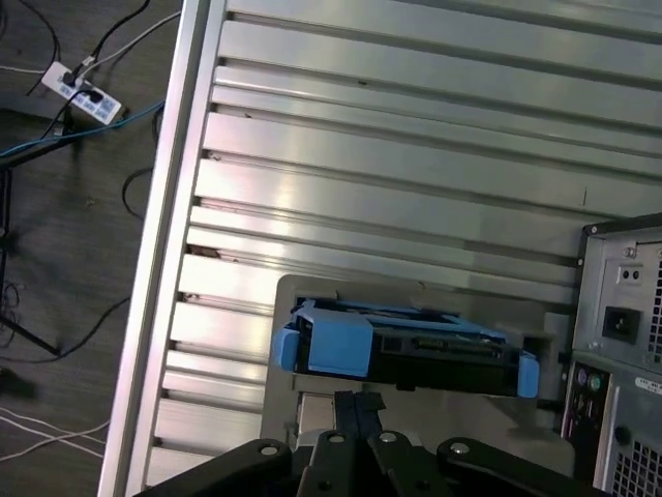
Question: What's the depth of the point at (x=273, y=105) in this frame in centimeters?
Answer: The estimated depth of the point at (x=273, y=105) from the camera is 34.3cm.

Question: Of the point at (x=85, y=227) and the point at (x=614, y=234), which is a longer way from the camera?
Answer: When the point at (x=85, y=227) and the point at (x=614, y=234) are compared by camera distance, the farther is the point at (x=85, y=227).

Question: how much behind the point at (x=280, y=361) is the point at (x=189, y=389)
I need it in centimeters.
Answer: From the camera, the point at (x=189, y=389) is more distant than the point at (x=280, y=361) by 16.4cm.

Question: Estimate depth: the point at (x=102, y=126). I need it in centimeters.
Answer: Looking through the camera, the point at (x=102, y=126) is about 116.7cm away.

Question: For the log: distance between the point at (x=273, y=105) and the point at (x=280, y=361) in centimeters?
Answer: A straight line from the point at (x=273, y=105) to the point at (x=280, y=361) would be 24.3cm long.

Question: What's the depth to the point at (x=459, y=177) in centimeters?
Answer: The point at (x=459, y=177) lies at roughly 34.0cm from the camera.

